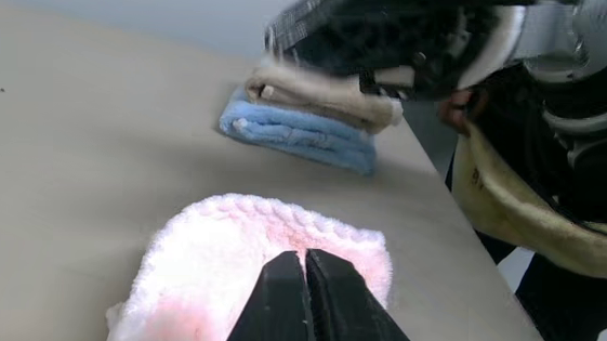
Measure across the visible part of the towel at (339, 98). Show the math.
True span: about 14.3 cm
Endpoints: (251, 75), (402, 115)
Apparent span = sqrt((402 - 251)^2 + (115 - 75)^2) = 156 px
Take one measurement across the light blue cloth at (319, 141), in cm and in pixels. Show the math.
True span: about 14.9 cm
Endpoints: (225, 108), (375, 161)
Apparent span = sqrt((375 - 225)^2 + (161 - 108)^2) = 159 px
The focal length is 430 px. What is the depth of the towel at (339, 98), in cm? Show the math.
Distance = focal length * true span / apparent span = 430 * 14.3 / 156 = 39.4 cm
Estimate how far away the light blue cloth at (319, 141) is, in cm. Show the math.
Distance = focal length * true span / apparent span = 430 * 14.9 / 159 = 40.3 cm
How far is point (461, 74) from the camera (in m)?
0.17
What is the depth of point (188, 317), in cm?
15.3
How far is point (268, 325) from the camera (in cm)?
6.9
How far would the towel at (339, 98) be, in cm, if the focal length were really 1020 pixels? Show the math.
Distance = focal length * true span / apparent span = 1020 * 14.3 / 156 = 93.5 cm
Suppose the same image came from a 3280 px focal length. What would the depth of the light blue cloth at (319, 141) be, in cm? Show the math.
Distance = focal length * true span / apparent span = 3280 * 14.9 / 159 = 307.4 cm
